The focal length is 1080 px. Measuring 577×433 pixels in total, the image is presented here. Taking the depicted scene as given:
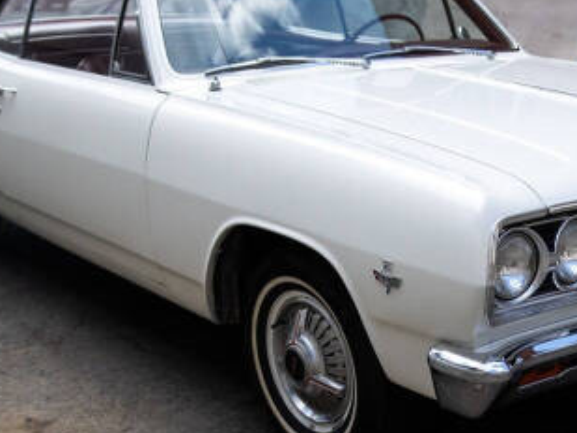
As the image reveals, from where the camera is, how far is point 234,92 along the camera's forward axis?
145 inches

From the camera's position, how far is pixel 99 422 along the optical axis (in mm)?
3746

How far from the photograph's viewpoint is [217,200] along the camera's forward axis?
3.38m

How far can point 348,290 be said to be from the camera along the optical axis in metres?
2.95

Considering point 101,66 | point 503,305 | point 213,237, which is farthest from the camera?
point 101,66

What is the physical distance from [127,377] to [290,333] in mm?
957

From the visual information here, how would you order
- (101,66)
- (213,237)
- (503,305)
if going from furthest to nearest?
(101,66)
(213,237)
(503,305)

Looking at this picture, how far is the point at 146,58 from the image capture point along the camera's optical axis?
3920 mm

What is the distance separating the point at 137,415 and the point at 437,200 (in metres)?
1.62

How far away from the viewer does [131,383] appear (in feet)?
13.4

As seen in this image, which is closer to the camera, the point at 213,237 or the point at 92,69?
the point at 213,237

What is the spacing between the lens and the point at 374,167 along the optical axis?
287 cm

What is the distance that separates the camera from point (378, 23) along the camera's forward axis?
14.2 ft

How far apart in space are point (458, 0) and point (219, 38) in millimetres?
1356

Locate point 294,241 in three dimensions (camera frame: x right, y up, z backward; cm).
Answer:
(2, -7, -319)

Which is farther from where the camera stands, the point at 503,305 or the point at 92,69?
the point at 92,69

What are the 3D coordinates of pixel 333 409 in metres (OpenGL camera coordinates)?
(0.14, -0.59, -3.32)

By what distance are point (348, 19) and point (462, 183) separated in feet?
5.78

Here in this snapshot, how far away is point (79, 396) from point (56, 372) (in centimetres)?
26

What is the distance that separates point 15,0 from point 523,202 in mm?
3233

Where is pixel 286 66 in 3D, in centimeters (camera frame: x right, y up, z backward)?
(-1, 55, -393)

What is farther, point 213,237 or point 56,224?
point 56,224

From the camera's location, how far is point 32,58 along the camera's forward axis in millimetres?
4772
